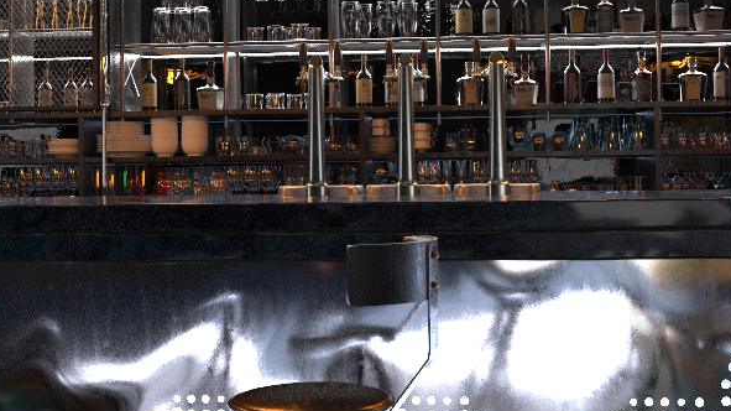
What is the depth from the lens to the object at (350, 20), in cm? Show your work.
Edge pixels: (351, 0), (351, 39)
True span parallel to the image plane ≈ 20.4 cm
Span in the image = 39 - 0 = 39 px
Focal length ≈ 1100 px
Distance = focal length · true span / span in the image = 1100 · 20.4 / 39 = 575.4 cm
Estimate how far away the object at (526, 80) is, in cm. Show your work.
Edge pixels: (525, 55), (525, 105)
True span parallel to the image plane ≈ 26.4 cm
Span in the image = 105 - 55 = 50 px
Distance = focal length · true span / span in the image = 1100 · 26.4 / 50 = 580.8 cm
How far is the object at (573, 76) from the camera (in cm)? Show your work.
Edge pixels: (572, 49), (574, 102)
True span parallel to the image plane ≈ 28.1 cm
Span in the image = √((574 - 572)² + (102 - 49)²) = 53 px
Distance = focal length · true span / span in the image = 1100 · 28.1 / 53 = 583.2 cm
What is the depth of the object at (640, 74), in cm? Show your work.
Edge pixels: (642, 52), (640, 102)
True span parallel to the image plane ≈ 26.0 cm
Span in the image = √((642 - 640)² + (102 - 52)²) = 50 px
Distance = focal length · true span / span in the image = 1100 · 26.0 / 50 = 572.0 cm
